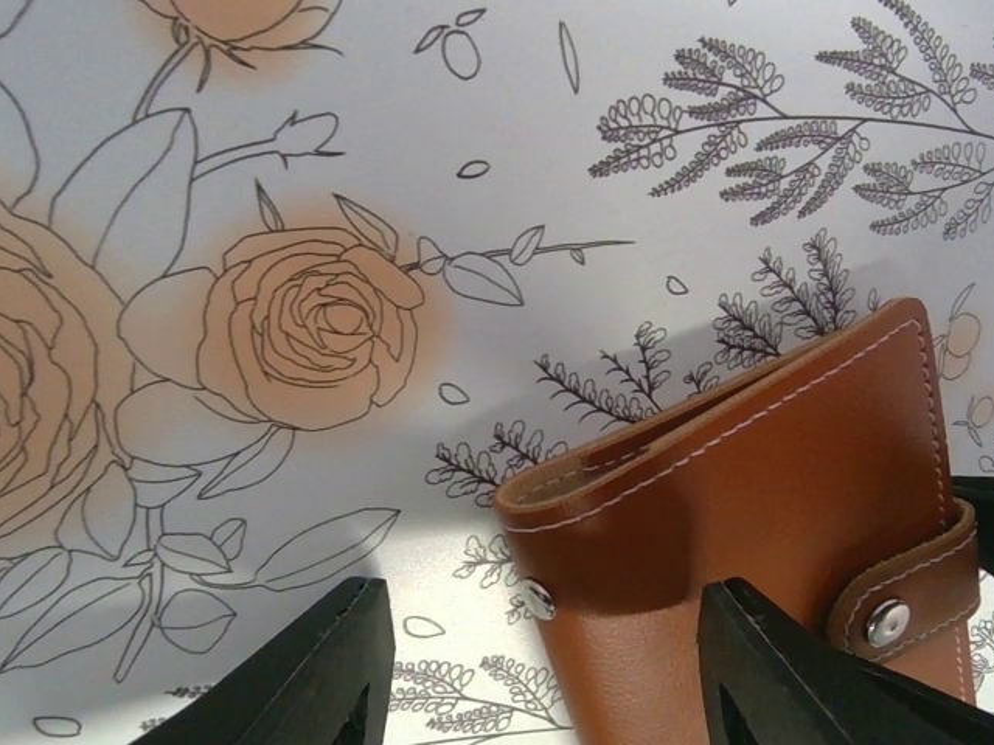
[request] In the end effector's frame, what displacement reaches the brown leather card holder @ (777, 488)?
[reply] 4 cm right, 1 cm up and 2 cm forward.
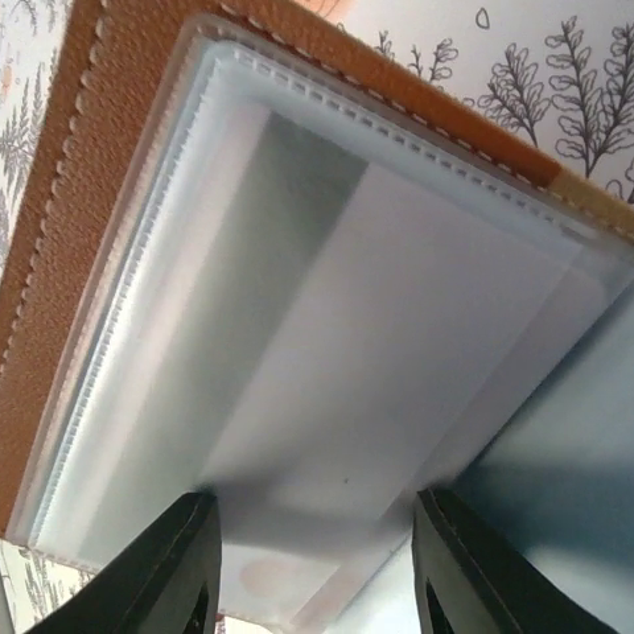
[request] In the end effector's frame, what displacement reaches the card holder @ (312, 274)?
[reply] 0 cm left, 5 cm up and 0 cm back.
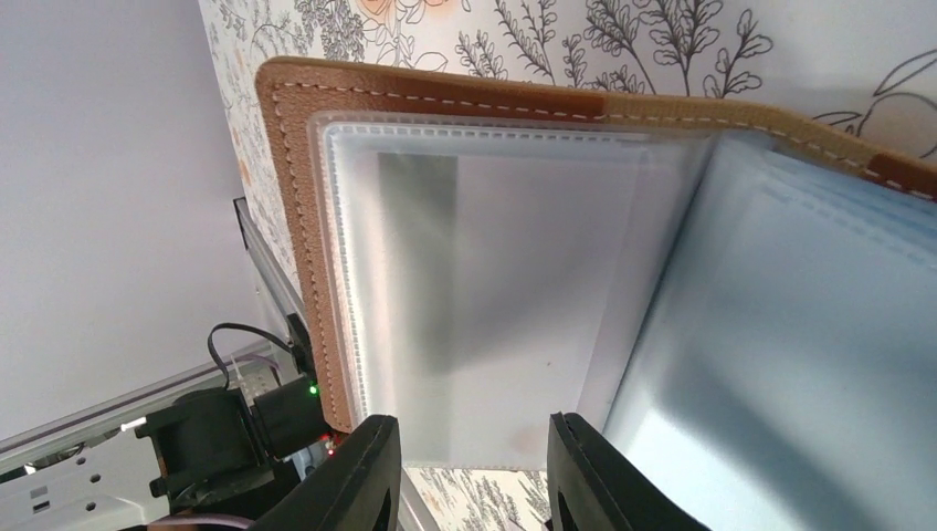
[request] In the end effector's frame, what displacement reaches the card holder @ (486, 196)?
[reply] 0 cm right, 5 cm up and 1 cm forward.
